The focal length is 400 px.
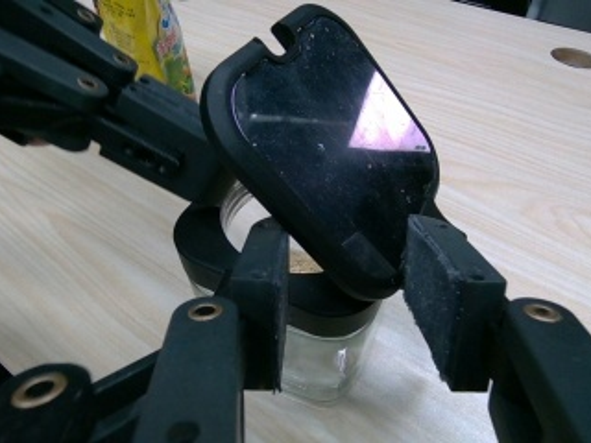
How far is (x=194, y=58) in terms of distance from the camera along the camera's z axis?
1.310ft

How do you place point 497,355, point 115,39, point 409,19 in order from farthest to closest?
point 409,19 → point 115,39 → point 497,355

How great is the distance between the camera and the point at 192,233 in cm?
12.9

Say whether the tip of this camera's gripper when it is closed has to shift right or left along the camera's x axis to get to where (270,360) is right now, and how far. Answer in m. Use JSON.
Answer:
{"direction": "left", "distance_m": 0.018}

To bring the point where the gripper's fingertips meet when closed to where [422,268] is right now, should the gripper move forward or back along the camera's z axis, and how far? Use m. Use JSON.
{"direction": "back", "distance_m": 0.024}

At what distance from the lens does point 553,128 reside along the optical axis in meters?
0.322

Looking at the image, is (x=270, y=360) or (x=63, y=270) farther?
(x=63, y=270)

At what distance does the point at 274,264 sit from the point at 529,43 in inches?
19.40

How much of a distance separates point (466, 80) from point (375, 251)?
32.7 cm

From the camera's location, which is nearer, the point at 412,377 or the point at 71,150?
the point at 71,150

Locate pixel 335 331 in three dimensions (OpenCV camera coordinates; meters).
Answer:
(0.012, 0.032, 0.117)

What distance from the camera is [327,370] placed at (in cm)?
17.0

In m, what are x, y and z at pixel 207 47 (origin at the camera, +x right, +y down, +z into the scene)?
(-0.090, -0.180, 0.417)

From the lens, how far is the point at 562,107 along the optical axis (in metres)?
0.344

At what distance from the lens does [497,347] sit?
7.1 cm

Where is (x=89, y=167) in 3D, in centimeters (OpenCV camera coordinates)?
(-14.4, -3.8, 28.7)

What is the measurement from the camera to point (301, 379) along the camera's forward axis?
176 millimetres

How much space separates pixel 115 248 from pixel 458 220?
8.27 inches

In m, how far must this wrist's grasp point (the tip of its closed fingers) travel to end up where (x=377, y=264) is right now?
0.011

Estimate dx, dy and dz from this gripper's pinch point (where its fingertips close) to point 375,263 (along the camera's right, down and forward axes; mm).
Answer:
(9, 5, 2)

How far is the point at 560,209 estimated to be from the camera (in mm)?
259

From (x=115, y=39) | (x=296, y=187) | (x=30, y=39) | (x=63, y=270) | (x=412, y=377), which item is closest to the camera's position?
(x=296, y=187)

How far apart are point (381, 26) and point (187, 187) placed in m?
0.416

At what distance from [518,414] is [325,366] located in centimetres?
10.9

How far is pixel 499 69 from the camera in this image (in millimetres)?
391

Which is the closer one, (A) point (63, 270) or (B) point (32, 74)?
(B) point (32, 74)

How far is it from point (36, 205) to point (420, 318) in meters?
0.260
